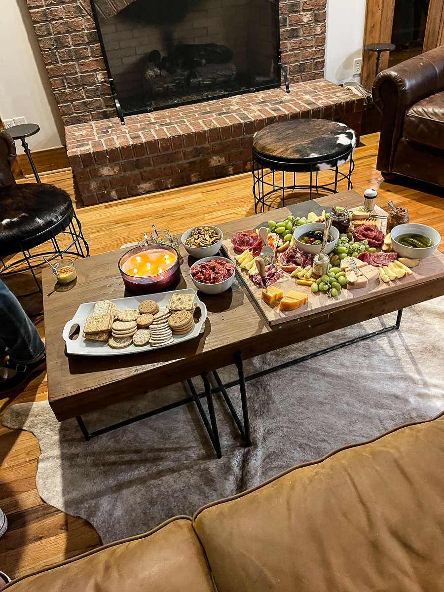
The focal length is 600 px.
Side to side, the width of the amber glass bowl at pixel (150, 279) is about 0.17 m.
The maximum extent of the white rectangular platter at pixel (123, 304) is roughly 0.38 m.
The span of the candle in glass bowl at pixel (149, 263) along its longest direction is 0.16 m.
